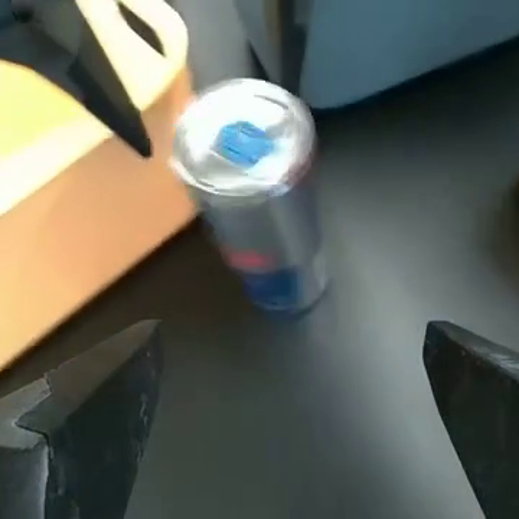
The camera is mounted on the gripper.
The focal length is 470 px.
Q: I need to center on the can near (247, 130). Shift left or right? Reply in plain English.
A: Left.
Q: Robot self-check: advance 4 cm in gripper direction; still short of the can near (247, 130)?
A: yep
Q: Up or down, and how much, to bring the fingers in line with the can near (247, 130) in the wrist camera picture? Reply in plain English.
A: Approximately 4.0 cm up.
